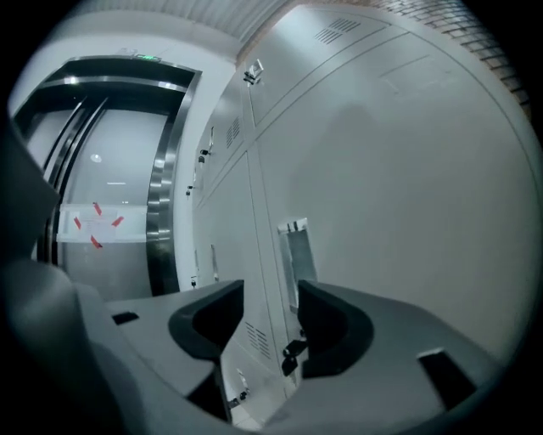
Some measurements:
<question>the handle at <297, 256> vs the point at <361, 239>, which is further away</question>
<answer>That's the handle at <297, 256>.</answer>
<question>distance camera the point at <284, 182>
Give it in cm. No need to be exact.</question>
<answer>It's 15 cm away.</answer>
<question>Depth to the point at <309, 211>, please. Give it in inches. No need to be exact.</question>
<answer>Maybe 5 in.</answer>
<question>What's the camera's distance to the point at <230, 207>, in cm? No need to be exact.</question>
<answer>Approximately 25 cm.</answer>
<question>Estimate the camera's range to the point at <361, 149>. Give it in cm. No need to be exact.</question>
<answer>It's 8 cm away.</answer>
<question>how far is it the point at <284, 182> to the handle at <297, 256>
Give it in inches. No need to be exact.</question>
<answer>Straight line: 3 in.</answer>
